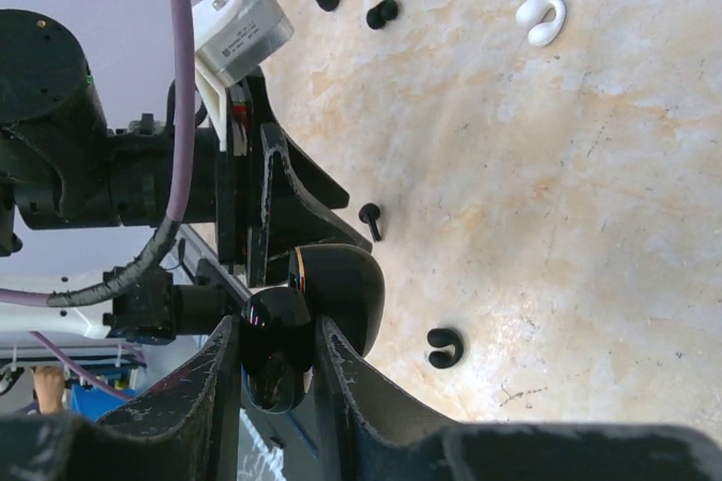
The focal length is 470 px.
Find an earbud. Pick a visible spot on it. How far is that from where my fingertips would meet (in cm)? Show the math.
Where the fingertips would meet: pixel (281, 324), depth ≈ 14.9 cm
Earbud: pixel (550, 29), depth ≈ 25.6 cm
Forward = object depth - fingertip depth = 25.6 - 14.9 = 10.7 cm
Right of the fingertips ≈ 14.7 cm
Down from the fingertips ≈ -14.9 cm
Straight-line distance = √(forward² + right² + down²) = √(10.7² + 14.7² + (-14.9)²) = 23.5 cm
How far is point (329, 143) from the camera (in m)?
0.435
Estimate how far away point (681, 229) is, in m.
0.204
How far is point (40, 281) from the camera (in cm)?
47.2
